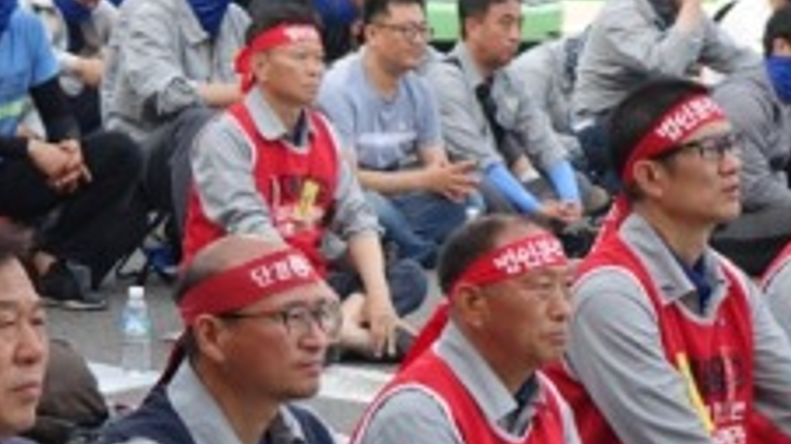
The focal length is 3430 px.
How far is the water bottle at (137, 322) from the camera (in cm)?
1275.0
